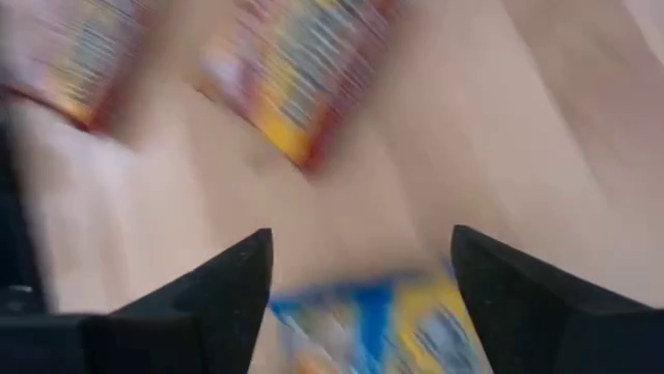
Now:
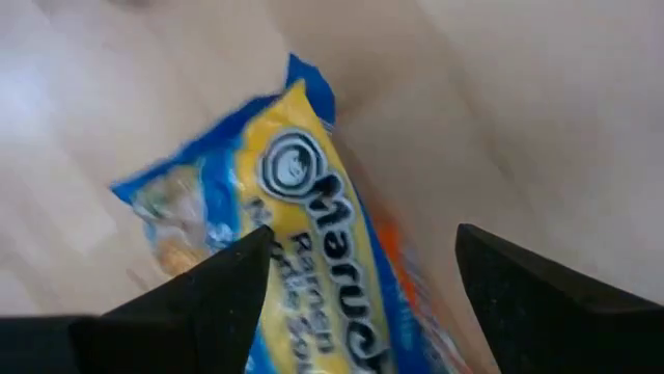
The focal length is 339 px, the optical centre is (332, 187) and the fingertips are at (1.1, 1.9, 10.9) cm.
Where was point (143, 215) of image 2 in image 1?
[288, 324]
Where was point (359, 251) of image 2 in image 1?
out of view
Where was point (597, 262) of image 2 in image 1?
out of view
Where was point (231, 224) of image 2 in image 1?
[376, 358]
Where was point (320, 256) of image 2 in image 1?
out of view
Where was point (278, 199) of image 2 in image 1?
[427, 351]
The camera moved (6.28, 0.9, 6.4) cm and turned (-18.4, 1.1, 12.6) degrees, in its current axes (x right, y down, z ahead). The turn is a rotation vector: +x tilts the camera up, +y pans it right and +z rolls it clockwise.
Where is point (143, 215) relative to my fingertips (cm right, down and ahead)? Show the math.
In image 1: (288, 324)
Lens distortion: small
With the camera's turn undone = (288, 324) rotated by (18.4, -1.1, -12.6) degrees = (302, 216)
Parallax in x = 302 - 143 = 159 px
Pixels from centre = 302 - 332 = -30 px
Depth = (focal length * move right - pixels from centre * move ahead) / parallax = (339 * 6.28 - (-30) * 6.4) / 159 = (2128.92 - (-192)) / 159 = 2320.92 / 159 = 14.6 cm
Right of the camera = (x - centre x) * depth / focal length = (143 - 332) * 14.6 / 339 = -8.1 cm
Down from the camera = (y - centre y) * depth / focal length = (215 - 187) * 14.6 / 339 = 1.2 cm
From the fingertips = (right, down, depth) - fingertips = (-8.1, 1.2, 14.6) - (1.1, 1.9, 10.9) = (-9.2, -0.7, 3.7) cm
Between the fingers? no
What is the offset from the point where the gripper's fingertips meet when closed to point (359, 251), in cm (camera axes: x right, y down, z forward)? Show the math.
In image 1: out of view, so can't triangulate
Estimated depth: about 9.8 cm
Right of the camera = (x - centre x) * depth / focal length = (359 - 332) * 9.8 / 339 = 0.8 cm
Down from the camera = (y - centre y) * depth / focal length = (251 - 187) * 9.8 / 339 = 1.9 cm
From the fingertips = (right, down, depth) - fingertips = (0.8, 1.9, 9.8) - (1.1, 1.9, 10.9) = (-0.3, 0.0, -1.1) cm
Between the fingers? yes
